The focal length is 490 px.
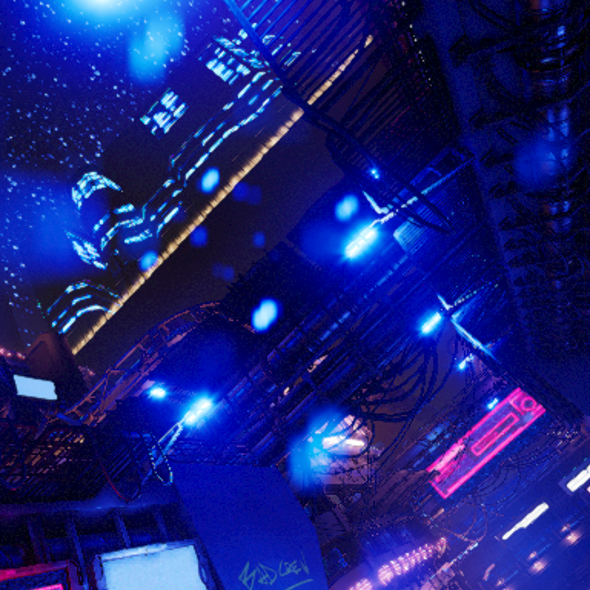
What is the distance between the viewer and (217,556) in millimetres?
13846

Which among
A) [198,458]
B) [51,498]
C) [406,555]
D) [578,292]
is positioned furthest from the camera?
[406,555]

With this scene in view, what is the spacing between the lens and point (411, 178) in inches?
401

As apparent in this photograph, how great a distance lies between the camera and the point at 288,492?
2035 centimetres

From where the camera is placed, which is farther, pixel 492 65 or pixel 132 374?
pixel 132 374

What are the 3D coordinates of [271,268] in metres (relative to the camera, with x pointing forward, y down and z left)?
(21.36, -1.26, 1.14)

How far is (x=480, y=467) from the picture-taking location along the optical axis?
4868 centimetres

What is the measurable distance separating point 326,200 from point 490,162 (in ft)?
33.3

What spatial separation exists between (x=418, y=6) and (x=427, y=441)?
45384 mm

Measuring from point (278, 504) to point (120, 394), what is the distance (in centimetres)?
1472

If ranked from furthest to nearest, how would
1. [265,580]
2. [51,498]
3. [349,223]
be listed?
[349,223], [265,580], [51,498]

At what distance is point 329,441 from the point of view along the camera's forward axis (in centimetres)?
3561

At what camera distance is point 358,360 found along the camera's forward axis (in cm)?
2259

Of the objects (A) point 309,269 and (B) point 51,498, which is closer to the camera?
(B) point 51,498

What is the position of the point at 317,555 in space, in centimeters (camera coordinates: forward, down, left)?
(1852, 890, -60)

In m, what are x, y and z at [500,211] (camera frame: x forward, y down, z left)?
(13.16, -2.23, -5.14)

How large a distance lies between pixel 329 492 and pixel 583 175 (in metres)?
28.0

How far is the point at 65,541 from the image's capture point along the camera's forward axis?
426 inches

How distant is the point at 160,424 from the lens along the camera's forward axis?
24.8m

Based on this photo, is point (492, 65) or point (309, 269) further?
point (309, 269)

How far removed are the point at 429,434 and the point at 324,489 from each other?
16315 mm

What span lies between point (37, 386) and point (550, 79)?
6265cm

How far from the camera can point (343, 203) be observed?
839 inches
